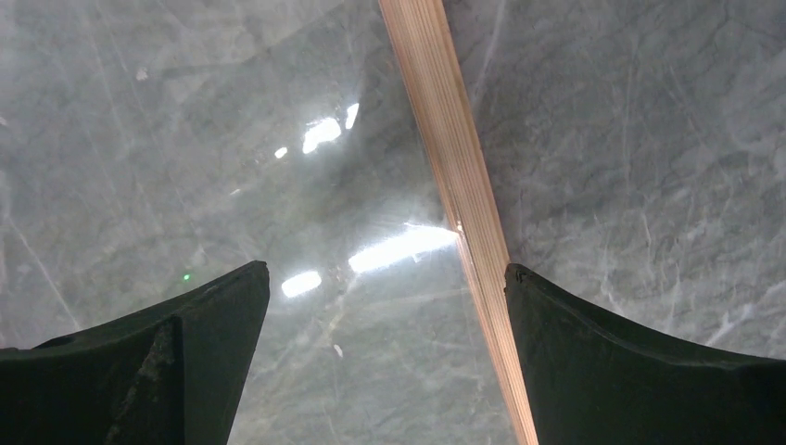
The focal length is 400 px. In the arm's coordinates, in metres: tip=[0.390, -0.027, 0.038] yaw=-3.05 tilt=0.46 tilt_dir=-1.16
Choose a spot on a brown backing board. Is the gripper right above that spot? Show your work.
Brown backing board: at (416, 20)
Going straight down, the gripper lands at: (397, 235)
Gap right in the picture ≈ 0.007 m
Gap up in the picture ≈ 0.084 m
Picture right, in the arm's axes = (cos(yaw), sin(yaw)) = (cos(-3.05), sin(-3.05)) = (-0.996, -0.091)
Picture up, in the arm's axes = (-sin(yaw), cos(yaw)) = (0.091, -0.996)
Move = gap right * picture right + gap up * picture up = 0.007 * (-0.996, -0.091) + 0.084 * (0.091, -0.996) = (0.001, -0.084) m
Target = tip + move = (0.390, -0.027) + (0.001, -0.084) = (0.391, -0.111) m
Length of the move = sqrt(0.001^2 + (-0.084)^2) = 0.084 m
Lined up (within 0.02 m)? 0.084 >= 0.02, so no
